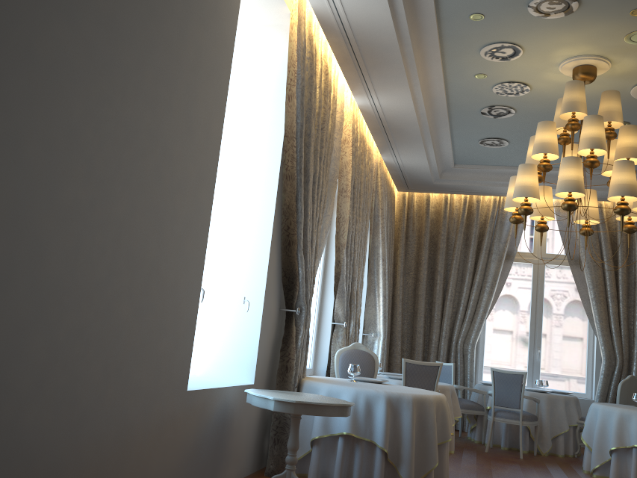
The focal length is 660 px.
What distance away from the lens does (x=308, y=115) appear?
6193 millimetres

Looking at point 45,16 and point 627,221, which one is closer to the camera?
point 45,16

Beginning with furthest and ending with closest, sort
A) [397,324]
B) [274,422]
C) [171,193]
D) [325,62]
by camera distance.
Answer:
[397,324]
[325,62]
[274,422]
[171,193]

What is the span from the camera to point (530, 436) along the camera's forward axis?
9.55 metres

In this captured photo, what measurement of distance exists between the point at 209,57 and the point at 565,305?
1550cm

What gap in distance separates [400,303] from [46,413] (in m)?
9.27

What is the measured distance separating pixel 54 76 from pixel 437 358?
380 inches

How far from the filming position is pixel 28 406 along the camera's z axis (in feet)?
9.09

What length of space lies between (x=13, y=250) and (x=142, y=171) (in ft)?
3.50

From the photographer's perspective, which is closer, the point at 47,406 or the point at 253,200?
the point at 47,406

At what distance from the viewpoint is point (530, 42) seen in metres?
6.59

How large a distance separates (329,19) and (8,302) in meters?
4.28

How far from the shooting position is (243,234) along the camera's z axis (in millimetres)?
5892

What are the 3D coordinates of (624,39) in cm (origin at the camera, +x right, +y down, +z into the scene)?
(290, -189, 636)

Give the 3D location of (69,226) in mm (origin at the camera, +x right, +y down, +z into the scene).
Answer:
(-1127, -56, 2960)

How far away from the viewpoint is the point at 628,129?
6500 millimetres

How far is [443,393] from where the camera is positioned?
8406 millimetres

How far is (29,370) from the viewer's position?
2760 millimetres

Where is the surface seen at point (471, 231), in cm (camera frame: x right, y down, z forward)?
(270, -14, 1179)

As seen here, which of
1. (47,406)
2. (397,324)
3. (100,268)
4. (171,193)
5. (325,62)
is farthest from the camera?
(397,324)

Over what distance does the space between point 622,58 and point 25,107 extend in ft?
19.9

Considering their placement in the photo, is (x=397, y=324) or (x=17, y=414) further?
(x=397, y=324)

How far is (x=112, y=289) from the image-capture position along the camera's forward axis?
3349 millimetres
